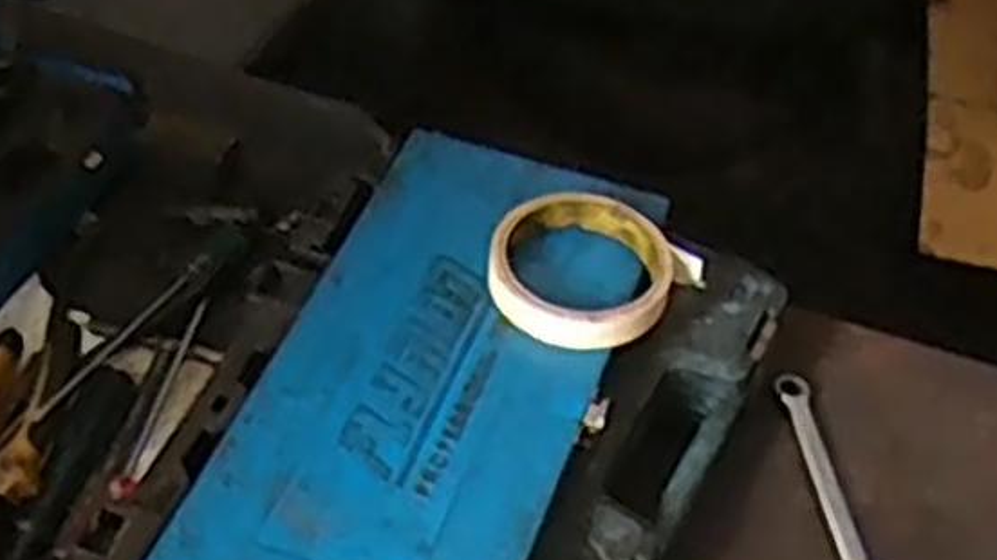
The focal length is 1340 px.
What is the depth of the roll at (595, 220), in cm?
66.7
